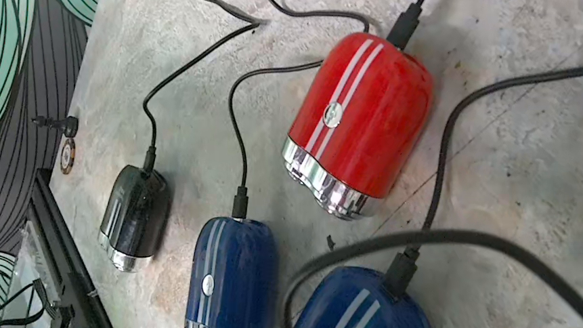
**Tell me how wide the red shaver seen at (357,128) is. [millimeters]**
Probably around 49 mm.

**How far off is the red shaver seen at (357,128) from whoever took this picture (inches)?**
7.3 in or so.

